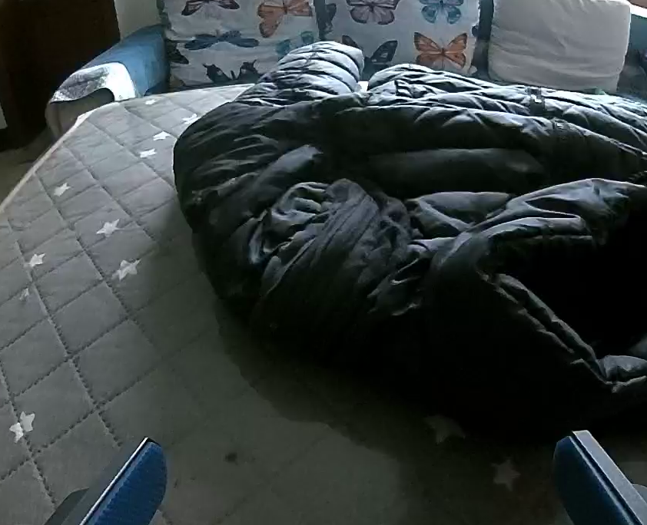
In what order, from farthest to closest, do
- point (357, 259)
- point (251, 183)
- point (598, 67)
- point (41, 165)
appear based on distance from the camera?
point (598, 67)
point (41, 165)
point (251, 183)
point (357, 259)

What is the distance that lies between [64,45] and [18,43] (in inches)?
12.22

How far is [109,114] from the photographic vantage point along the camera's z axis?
2.163ft

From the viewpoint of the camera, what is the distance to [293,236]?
0.30 metres

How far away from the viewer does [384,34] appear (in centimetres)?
169.6

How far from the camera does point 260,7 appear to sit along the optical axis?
5.451ft

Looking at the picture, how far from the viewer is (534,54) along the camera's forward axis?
5.434 ft

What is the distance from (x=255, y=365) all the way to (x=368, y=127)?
0.20 m

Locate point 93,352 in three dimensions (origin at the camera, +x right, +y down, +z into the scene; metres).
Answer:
(-0.170, 0.063, 0.314)

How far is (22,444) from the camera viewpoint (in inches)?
10.10

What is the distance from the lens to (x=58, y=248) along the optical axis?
1.369ft

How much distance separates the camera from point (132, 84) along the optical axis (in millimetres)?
1403

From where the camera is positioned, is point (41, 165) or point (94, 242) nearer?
point (94, 242)

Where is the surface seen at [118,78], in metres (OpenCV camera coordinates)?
(-0.654, -0.590, 1.326)

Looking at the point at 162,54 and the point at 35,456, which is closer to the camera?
the point at 35,456

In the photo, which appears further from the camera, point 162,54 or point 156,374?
point 162,54

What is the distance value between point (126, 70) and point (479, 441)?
154.3 centimetres

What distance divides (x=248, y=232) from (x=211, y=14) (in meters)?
1.69

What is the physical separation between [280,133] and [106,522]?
0.36 m

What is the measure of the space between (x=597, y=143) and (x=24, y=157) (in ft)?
8.40

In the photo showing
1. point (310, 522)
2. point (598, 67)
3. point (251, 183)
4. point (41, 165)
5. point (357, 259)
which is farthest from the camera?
point (598, 67)

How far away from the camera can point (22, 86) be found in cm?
205.2

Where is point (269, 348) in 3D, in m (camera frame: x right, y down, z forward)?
(-0.035, 0.055, 0.303)
